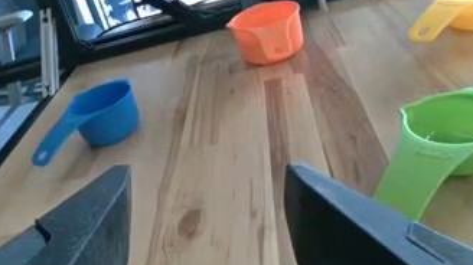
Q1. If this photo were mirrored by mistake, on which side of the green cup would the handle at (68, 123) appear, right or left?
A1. right

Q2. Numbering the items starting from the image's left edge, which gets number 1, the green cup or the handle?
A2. the handle

